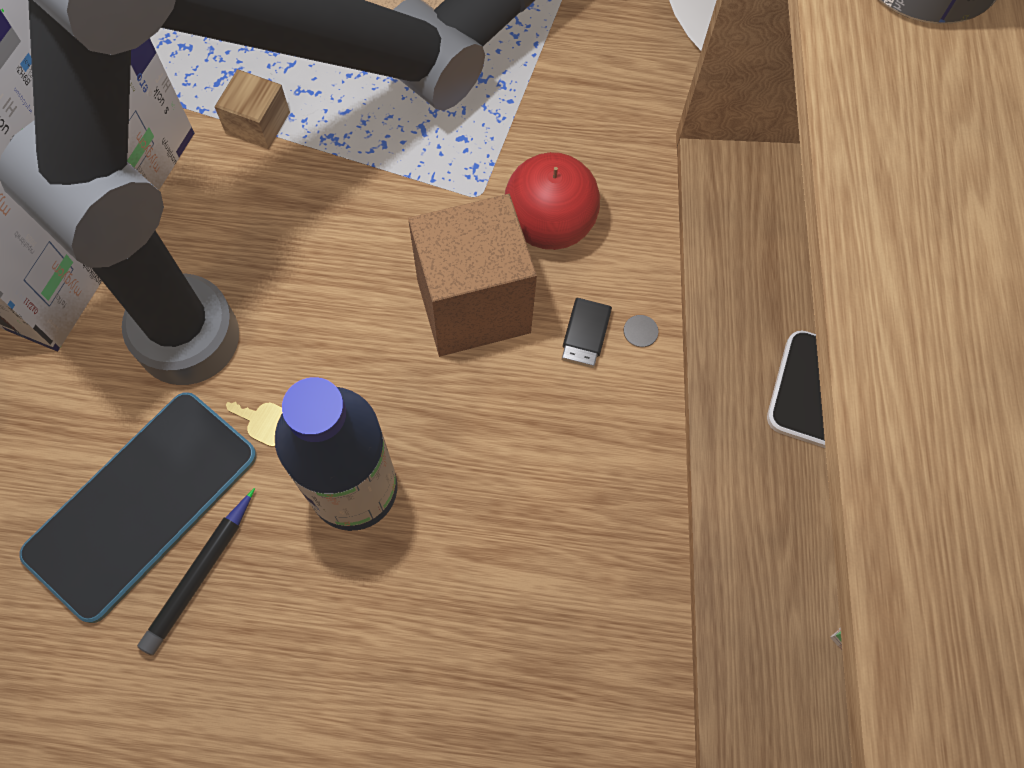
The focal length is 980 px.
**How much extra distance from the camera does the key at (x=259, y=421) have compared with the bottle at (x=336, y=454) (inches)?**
About 5.5 in

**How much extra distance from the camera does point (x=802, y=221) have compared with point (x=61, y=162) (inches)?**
About 9.6 in

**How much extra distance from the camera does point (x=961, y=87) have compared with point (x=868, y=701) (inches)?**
About 3.5 in

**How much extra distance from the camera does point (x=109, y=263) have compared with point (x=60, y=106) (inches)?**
About 2.7 in

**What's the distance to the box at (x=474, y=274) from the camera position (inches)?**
About 23.3 in

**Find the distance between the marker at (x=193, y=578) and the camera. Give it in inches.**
About 23.6 in

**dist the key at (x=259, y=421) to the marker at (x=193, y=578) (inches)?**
About 4.3 in

